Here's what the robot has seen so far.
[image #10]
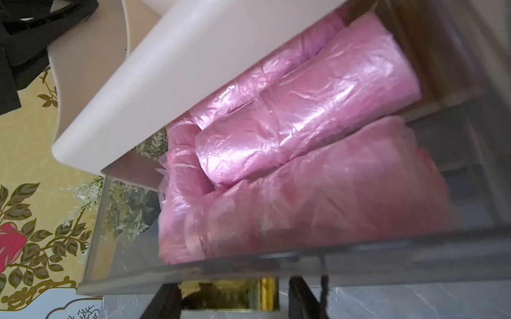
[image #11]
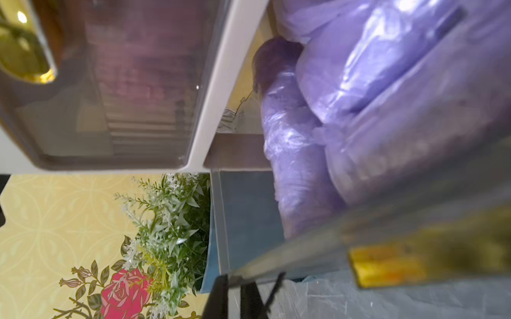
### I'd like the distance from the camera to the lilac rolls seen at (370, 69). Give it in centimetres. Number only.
6.4

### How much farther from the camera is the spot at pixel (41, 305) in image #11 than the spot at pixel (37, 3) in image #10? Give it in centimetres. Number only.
38.6

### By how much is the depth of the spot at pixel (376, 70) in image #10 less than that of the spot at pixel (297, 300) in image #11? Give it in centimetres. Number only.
23.6

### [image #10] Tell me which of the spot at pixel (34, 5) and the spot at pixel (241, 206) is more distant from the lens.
spot at pixel (34, 5)

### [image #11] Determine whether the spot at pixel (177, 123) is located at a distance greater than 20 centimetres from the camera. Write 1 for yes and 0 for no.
0

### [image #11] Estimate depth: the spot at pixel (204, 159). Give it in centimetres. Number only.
12.8

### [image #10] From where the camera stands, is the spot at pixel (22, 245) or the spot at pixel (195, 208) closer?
spot at pixel (195, 208)

